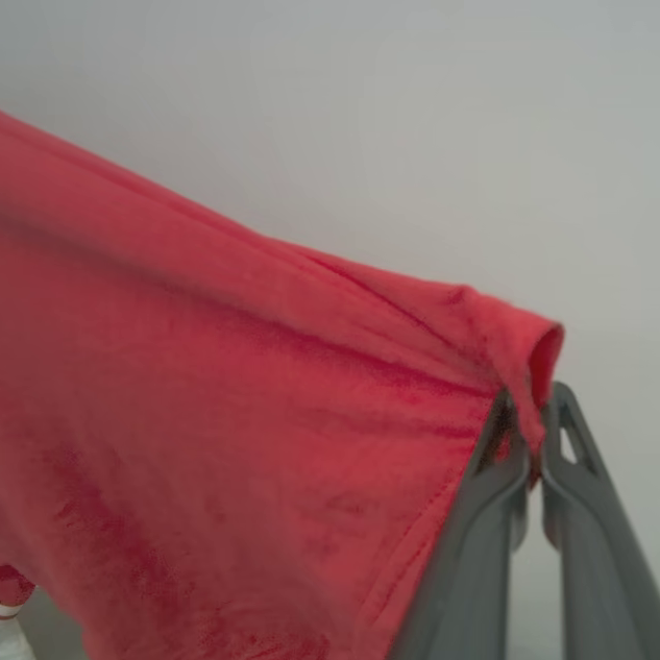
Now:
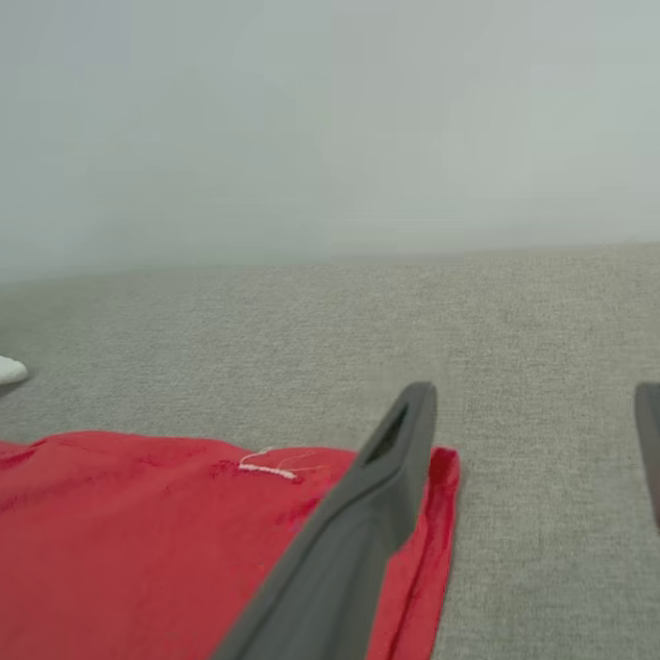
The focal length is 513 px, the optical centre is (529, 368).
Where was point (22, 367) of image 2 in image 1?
out of view
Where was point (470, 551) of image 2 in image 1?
out of view
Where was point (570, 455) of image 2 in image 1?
out of view
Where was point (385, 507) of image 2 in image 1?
on the gripper
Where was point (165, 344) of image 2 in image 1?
out of view
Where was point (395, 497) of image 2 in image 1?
on the gripper
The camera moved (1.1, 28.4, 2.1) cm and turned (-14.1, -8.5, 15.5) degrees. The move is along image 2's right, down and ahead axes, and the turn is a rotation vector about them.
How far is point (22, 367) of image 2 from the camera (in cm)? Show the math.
Same point in image 1: out of view, so can't triangulate
Depth: about 29.8 cm
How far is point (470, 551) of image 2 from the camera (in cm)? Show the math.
Same point in image 1: out of view, so can't triangulate
Depth: about 18.8 cm
